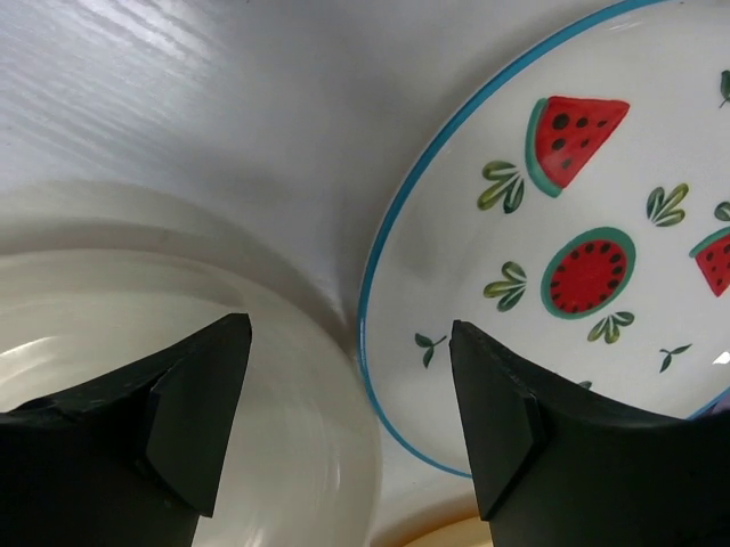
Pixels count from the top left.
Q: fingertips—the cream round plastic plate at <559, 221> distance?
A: 90 millimeters.
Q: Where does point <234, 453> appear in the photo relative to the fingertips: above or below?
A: Below.
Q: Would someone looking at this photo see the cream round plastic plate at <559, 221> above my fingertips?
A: Yes.
